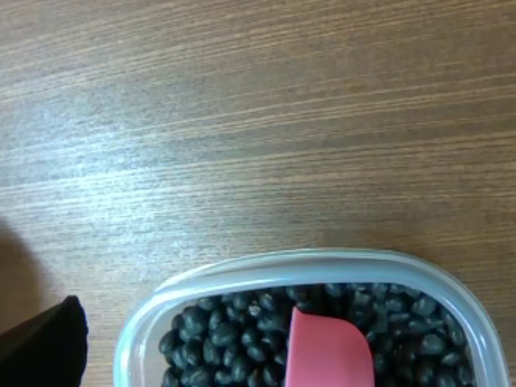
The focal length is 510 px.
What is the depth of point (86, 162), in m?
0.308
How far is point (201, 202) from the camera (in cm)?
28.7
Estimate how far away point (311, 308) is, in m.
0.216
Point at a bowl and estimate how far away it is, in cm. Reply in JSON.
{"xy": [313, 264], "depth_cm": 19.7}
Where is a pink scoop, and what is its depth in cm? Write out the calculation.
Pixel: (330, 362)
Edge pixels: (288, 368), (372, 368)
Apparent span = 372 − 288 = 84 px
Real span ≈ 3.3 cm
Distance from the camera = focal length × real span ÷ apparent span = 510 × 3.3 ÷ 84 = 20.0 cm
